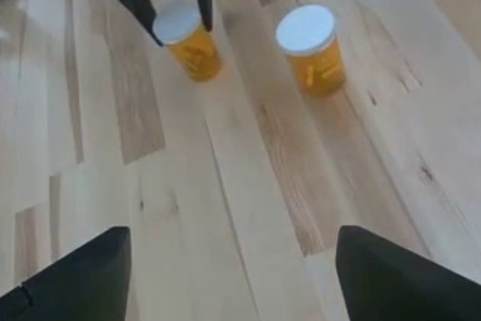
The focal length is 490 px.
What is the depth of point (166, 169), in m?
0.443
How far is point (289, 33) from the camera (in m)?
0.371
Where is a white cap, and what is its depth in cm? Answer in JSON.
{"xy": [308, 24], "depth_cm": 36.7}
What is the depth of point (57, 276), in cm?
7.8
